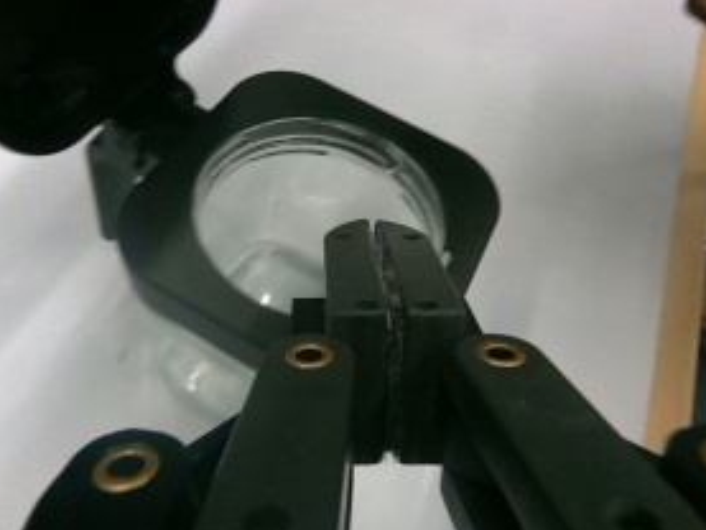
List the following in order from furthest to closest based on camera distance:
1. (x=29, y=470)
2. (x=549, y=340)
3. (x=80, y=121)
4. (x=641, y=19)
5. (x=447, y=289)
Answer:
(x=641, y=19)
(x=549, y=340)
(x=29, y=470)
(x=80, y=121)
(x=447, y=289)

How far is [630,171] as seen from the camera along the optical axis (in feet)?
0.909

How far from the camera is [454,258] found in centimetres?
10.8

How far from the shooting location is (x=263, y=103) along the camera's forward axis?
13.7cm

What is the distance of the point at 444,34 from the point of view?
0.313 metres

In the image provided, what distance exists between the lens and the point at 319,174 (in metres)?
0.134

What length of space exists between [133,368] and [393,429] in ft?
0.395

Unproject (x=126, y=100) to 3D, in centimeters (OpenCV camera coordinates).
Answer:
(-5.2, -3.8, 12.5)

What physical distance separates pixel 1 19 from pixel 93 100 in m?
0.024

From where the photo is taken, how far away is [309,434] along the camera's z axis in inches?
2.38

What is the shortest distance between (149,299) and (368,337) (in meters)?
0.054

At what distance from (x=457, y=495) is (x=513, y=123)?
236 millimetres

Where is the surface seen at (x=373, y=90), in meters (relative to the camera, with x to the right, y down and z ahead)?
(0.010, -0.086, 0.275)

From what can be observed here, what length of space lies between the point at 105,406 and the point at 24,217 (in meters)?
0.081

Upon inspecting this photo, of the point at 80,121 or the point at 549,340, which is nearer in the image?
the point at 80,121

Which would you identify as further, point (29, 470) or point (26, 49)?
point (29, 470)

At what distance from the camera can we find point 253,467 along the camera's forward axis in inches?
2.18

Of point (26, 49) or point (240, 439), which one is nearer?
point (240, 439)

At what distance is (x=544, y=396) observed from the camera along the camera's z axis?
0.067 metres

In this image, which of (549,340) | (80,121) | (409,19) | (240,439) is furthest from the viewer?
(409,19)

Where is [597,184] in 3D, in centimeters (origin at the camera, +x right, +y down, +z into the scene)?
(11.6, -3.8, 26.7)

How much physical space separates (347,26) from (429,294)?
0.253m

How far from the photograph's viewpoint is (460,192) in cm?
13.2
